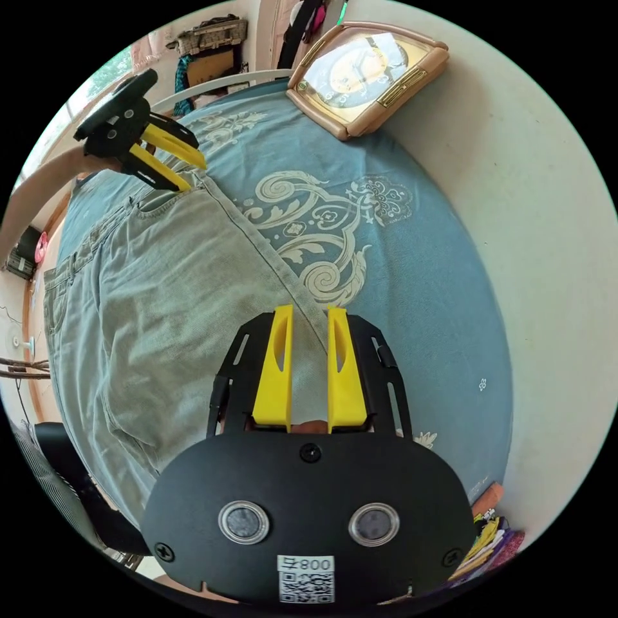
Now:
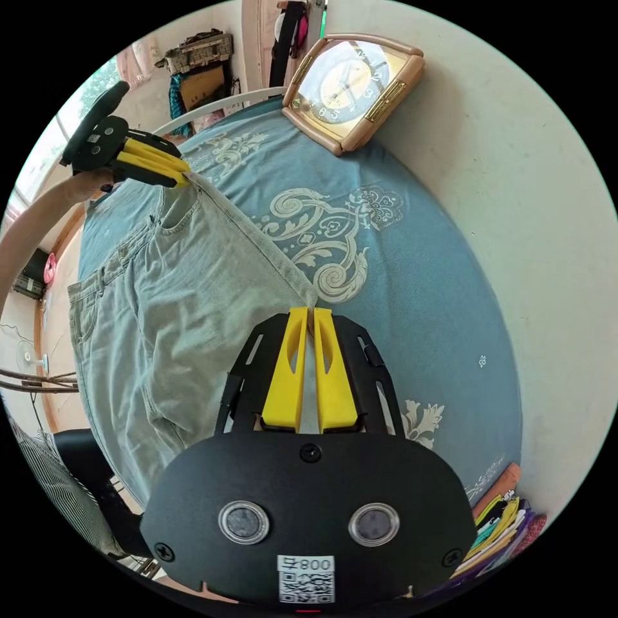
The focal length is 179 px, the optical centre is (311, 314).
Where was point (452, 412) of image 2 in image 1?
[445, 438]
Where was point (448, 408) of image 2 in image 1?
[441, 435]
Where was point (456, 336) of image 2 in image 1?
[458, 357]
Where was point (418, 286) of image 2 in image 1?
[424, 297]
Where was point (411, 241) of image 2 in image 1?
[419, 244]
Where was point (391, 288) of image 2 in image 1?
[393, 297]
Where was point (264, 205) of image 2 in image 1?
[250, 186]
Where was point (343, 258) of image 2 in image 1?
[338, 256]
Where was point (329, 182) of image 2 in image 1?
[330, 167]
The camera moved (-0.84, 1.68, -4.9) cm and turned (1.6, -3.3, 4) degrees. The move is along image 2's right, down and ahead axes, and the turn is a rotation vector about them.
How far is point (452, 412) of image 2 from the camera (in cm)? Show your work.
Same point in image 1: (445, 438)
Lens distortion: too large to triangulate
Depth ~ 22.4 cm
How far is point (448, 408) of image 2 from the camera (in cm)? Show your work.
Same point in image 1: (441, 435)
Lens distortion: too large to triangulate
Depth ~ 22.5 cm
